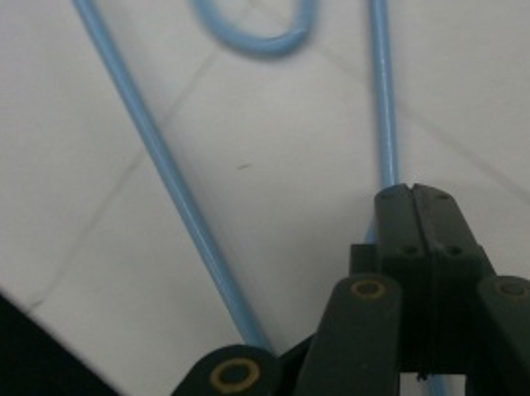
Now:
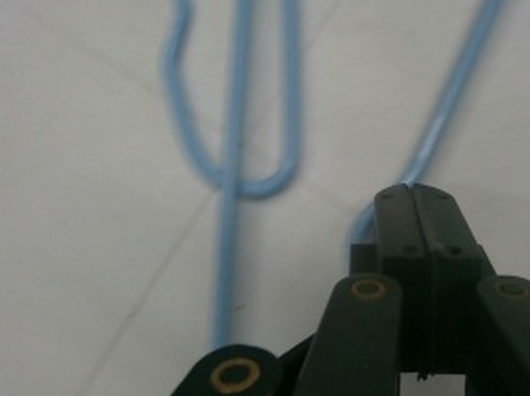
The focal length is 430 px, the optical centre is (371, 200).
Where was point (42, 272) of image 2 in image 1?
[35, 118]
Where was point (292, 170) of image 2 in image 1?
[304, 33]
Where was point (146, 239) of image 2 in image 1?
[147, 92]
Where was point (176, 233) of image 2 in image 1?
[179, 88]
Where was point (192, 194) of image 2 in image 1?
[196, 48]
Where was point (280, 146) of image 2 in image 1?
[293, 7]
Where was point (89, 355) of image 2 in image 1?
[86, 203]
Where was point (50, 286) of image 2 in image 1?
[44, 132]
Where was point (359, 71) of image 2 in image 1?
out of view
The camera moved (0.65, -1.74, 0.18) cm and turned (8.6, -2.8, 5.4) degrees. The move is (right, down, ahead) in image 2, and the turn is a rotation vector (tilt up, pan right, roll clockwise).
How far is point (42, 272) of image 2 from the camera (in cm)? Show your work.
Same point in image 1: (35, 118)
Lens distortion: small
Corrected for the turn = (35, 118) rotated by (-8.6, 2.8, -5.4) degrees = (68, 214)
Disparity in y = 214 - 272 = -58 px
Pixels from centre = 214 - 200 = 14 px
Depth = (focal length · move down - pixels from centre · move ahead) / disparity = (430 · (-1.74) - 14 · 0.18) / (-58) = (-748.2 - 2.52) / (-58) = -750.72 / (-58) = 12.9 cm
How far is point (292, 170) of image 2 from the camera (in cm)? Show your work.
Same point in image 1: (304, 33)
Lens distortion: small
Corrected for the turn = (304, 33) rotated by (-8.6, 2.8, -5.4) degrees = (316, 110)
Disparity in y = 110 - 170 = -60 px
Pixels from centre = 110 - 200 = -90 px
Depth = (focal length · move down - pixels from centre · move ahead) / disparity = (430 · (-1.74) - (-90) · 0.18) / (-60) = (-748.2 - (-16.2)) / (-60) = -732 / (-60) = 12.2 cm
